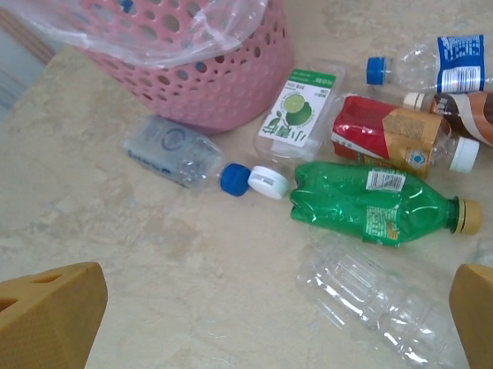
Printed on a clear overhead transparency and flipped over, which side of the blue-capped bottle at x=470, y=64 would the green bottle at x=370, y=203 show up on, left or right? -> Right
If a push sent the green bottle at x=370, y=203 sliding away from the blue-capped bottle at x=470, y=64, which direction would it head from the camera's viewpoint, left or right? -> Left
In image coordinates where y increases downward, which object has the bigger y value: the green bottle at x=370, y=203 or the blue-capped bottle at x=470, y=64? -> The green bottle
